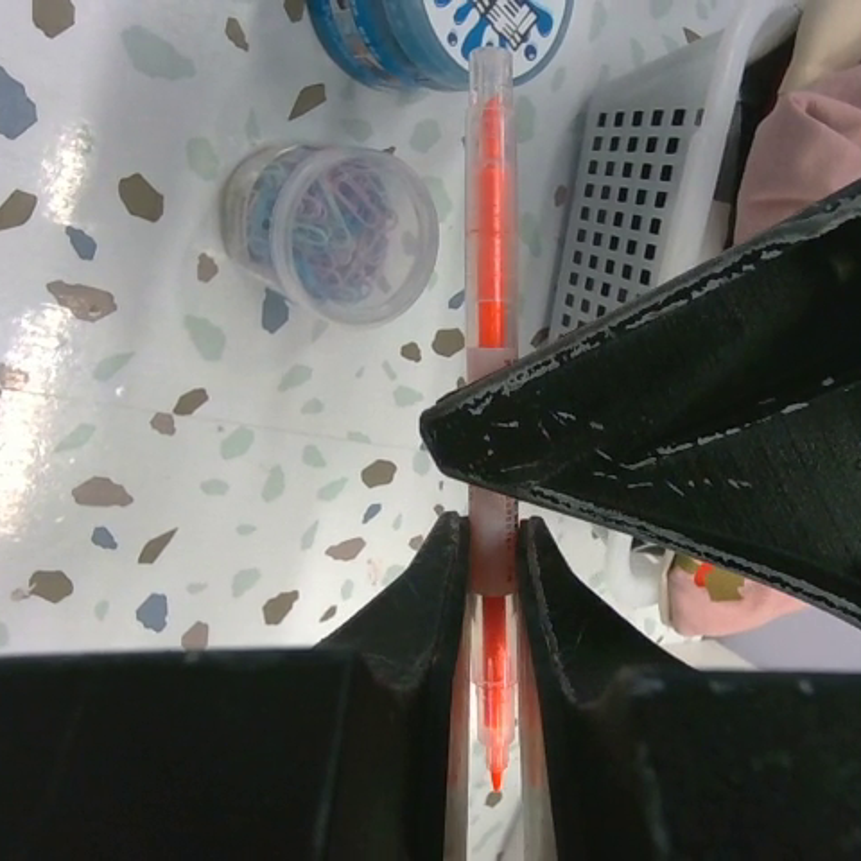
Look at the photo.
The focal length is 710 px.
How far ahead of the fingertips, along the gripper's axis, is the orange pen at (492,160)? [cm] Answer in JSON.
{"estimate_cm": 3.9}
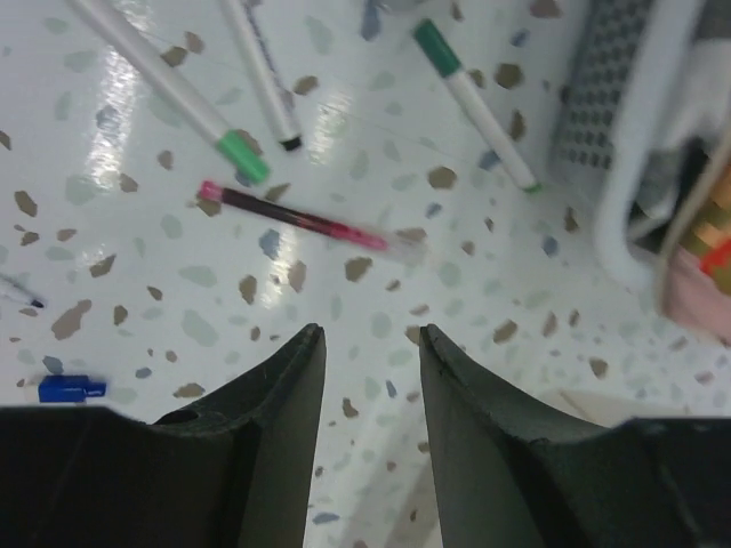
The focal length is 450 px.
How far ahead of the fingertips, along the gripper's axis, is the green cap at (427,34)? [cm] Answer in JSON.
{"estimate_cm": 17.3}
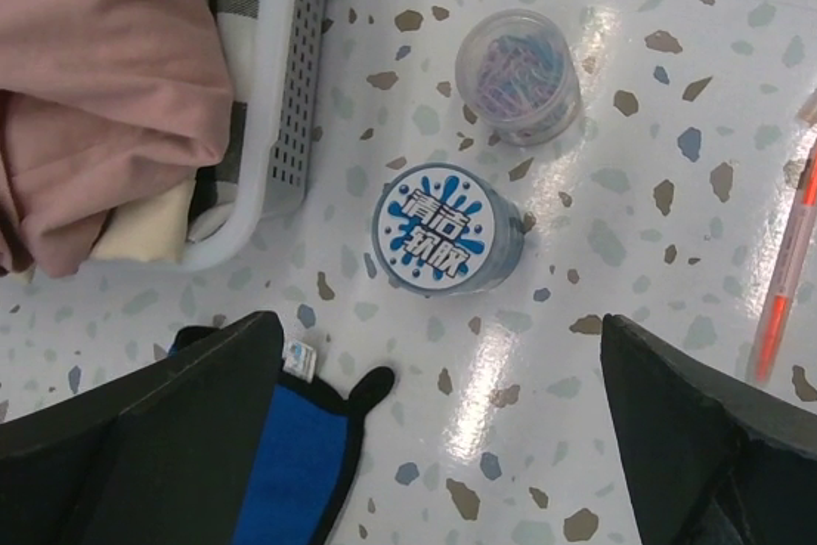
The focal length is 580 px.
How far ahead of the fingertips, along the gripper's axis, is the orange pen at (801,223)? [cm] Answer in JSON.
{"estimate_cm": 11.7}
